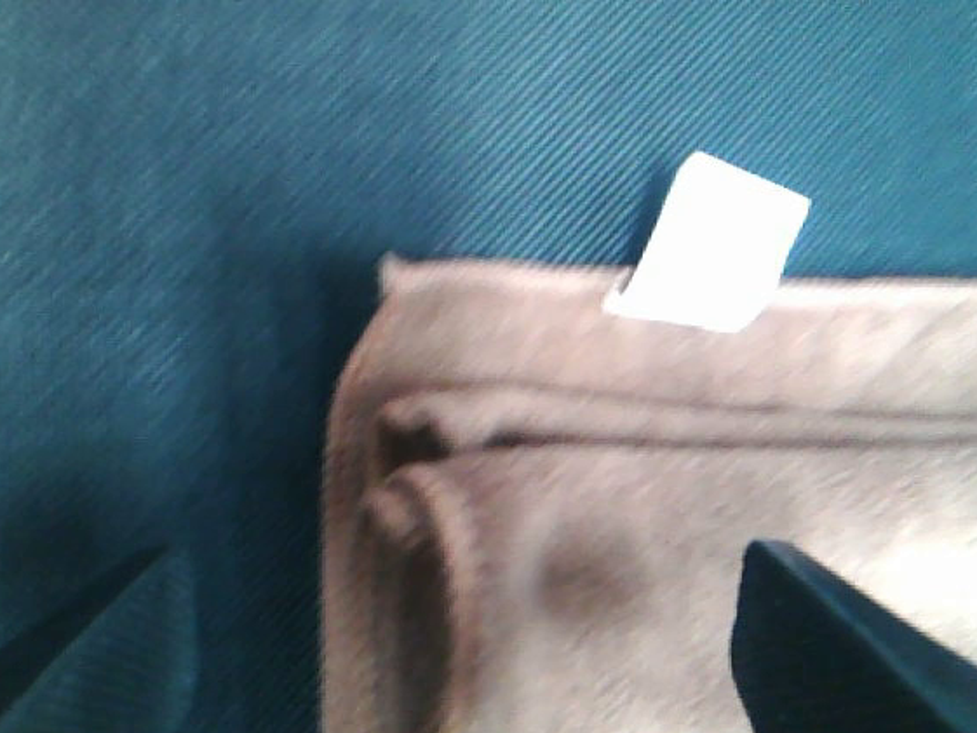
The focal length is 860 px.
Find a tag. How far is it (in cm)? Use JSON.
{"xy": [706, 274], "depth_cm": 16.3}
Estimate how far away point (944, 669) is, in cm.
8.5
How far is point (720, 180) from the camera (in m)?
0.161
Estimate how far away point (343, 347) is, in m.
0.146
